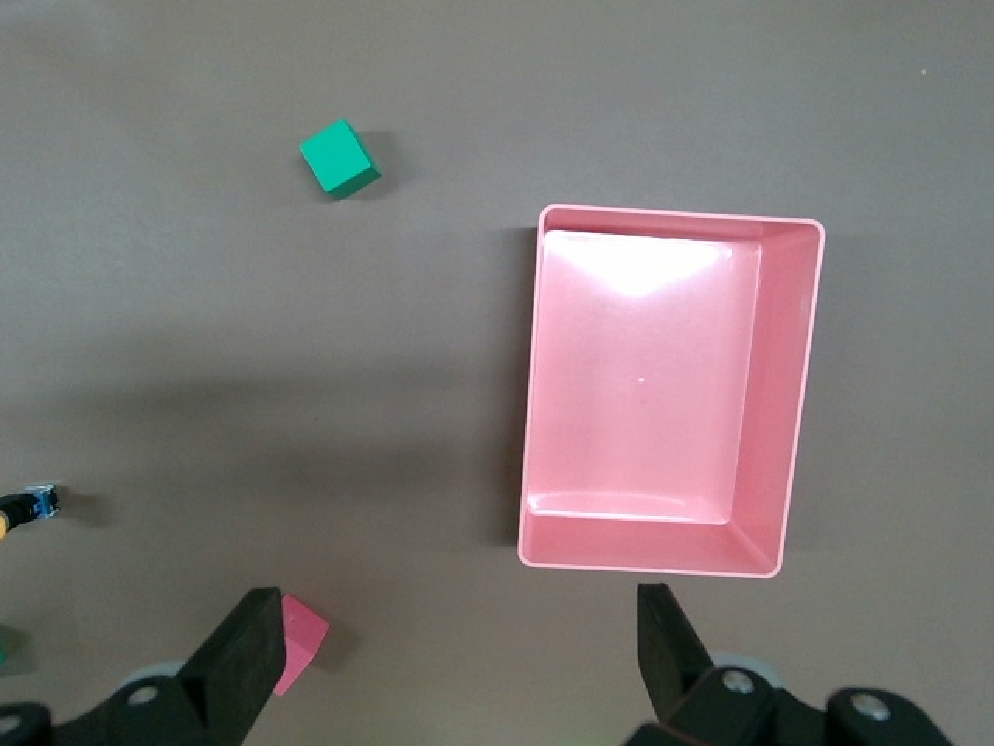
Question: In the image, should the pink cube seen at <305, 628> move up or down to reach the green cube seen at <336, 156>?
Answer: Up

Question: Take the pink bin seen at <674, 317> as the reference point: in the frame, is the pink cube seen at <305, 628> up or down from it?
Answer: Down

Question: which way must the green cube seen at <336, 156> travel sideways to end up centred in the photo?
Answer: Right

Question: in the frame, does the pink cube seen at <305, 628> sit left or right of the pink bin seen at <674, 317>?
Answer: Left

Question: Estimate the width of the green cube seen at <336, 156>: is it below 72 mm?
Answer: Yes

